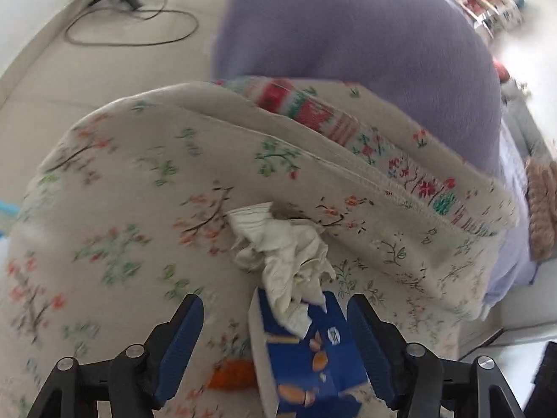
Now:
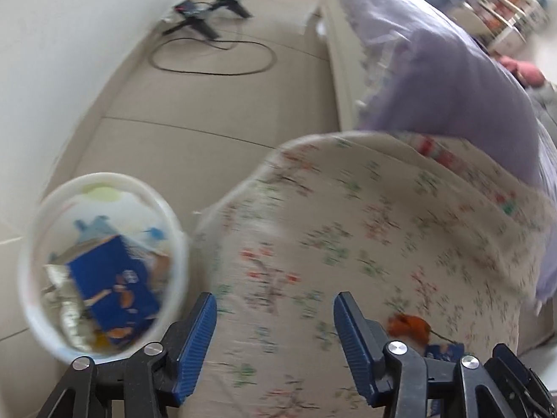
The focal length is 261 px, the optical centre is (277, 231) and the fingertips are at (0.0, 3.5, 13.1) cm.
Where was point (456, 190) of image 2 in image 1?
[336, 170]
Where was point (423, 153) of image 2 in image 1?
[269, 107]
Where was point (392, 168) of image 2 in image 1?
[218, 136]
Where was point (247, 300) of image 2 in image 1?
[13, 325]
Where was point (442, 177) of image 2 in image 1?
[307, 148]
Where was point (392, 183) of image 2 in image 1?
[220, 159]
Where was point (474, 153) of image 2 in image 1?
[371, 104]
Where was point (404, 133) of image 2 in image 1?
[242, 79]
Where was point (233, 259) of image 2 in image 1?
[2, 272]
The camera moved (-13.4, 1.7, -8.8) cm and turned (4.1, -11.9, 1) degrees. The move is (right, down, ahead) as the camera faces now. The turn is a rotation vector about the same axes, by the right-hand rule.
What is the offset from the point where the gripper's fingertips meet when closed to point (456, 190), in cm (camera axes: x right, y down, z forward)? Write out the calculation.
Match in image 1: (336, 170)
Lens distortion: too large to triangulate
Depth ~ 24.7 cm
Right of the camera ~ 20.7 cm
Down from the camera ~ -4.7 cm
Offset = (right, down, depth) - fingertips = (20.7, -4.7, 24.7) - (0.0, 3.5, 13.1) = (20.7, -8.2, 11.6) cm
Would the fingertips close on that exact spot? no
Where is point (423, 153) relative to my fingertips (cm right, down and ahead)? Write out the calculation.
Match in image 1: (269, 107)
Lens distortion: too large to triangulate
Depth ~ 24.1 cm
Right of the camera ~ 15.8 cm
Down from the camera ~ -8.4 cm
Offset = (right, down, depth) - fingertips = (15.8, -8.4, 24.1) - (0.0, 3.5, 13.1) = (15.8, -11.9, 11.0) cm
Would the fingertips close on that exact spot? no
